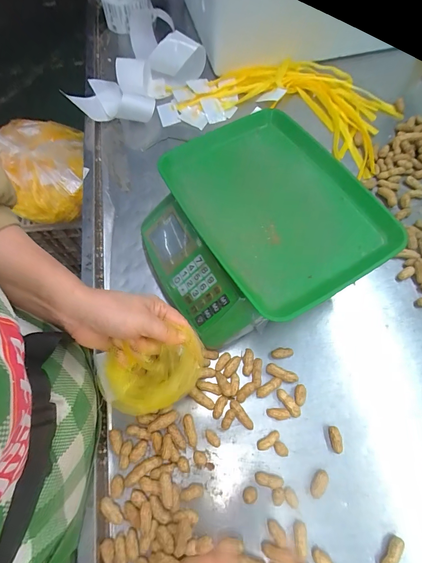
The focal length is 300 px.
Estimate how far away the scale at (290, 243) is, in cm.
45.1
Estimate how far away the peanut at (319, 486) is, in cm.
36.4
